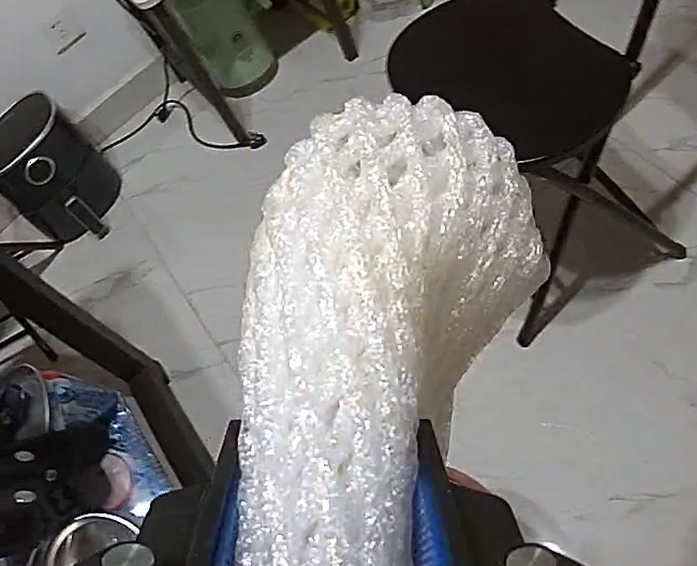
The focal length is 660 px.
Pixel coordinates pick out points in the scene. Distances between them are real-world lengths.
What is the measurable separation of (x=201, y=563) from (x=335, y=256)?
56mm

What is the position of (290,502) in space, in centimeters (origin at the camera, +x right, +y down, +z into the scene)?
(-0.8, 3.1, 8.9)

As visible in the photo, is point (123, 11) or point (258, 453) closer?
point (258, 453)

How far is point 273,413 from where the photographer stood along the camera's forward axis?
0.099 m

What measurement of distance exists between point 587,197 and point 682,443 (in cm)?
38.5

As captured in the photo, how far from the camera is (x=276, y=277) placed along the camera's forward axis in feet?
0.381

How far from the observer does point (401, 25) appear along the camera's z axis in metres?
1.486

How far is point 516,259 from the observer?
129mm

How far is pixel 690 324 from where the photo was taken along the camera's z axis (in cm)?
92.5

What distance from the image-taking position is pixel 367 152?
123 mm

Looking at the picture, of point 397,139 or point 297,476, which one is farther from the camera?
point 397,139

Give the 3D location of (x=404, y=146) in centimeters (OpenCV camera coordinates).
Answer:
(1.1, -2.6, 12.4)

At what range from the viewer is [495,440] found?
943mm

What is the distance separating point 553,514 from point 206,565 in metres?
0.889

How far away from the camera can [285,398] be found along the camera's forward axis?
0.100m

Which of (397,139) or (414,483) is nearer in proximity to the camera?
(414,483)

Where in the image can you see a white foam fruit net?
[384,328]

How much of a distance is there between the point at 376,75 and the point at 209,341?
0.692m
